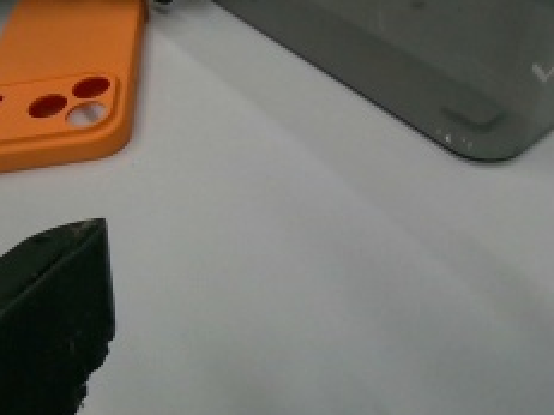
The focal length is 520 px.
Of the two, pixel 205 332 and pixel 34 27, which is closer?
pixel 205 332

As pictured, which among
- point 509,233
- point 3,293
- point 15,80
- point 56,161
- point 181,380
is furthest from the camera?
point 15,80

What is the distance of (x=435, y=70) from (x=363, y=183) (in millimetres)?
52

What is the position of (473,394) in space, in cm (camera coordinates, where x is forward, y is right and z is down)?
(14.6, 5.6, 5.3)

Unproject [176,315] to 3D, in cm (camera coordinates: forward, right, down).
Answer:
(17.5, -3.3, 3.5)

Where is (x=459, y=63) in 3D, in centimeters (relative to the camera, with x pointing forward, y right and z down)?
(18.6, 6.7, -5.3)

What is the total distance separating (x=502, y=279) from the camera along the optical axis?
0.169 m

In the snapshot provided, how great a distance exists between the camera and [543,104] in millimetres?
189

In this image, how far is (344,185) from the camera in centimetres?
20.5

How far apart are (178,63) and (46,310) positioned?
8.78 inches

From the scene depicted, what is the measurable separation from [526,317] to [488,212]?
44 mm

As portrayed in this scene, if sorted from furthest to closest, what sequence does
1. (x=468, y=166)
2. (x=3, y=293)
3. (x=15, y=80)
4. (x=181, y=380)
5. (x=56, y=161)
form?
(x=15, y=80), (x=56, y=161), (x=468, y=166), (x=181, y=380), (x=3, y=293)

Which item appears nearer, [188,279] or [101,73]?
[188,279]

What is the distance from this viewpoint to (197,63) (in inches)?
10.78

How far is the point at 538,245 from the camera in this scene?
0.176 m

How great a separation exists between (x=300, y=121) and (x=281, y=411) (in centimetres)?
12.9

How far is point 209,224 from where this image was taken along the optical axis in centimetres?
20.0

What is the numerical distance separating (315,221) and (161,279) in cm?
5.9

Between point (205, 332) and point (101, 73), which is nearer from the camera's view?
point (205, 332)

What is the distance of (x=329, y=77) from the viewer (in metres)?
0.254

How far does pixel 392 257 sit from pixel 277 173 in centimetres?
6.1

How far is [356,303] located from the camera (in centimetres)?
17.0

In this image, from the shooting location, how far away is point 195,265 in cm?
18.8
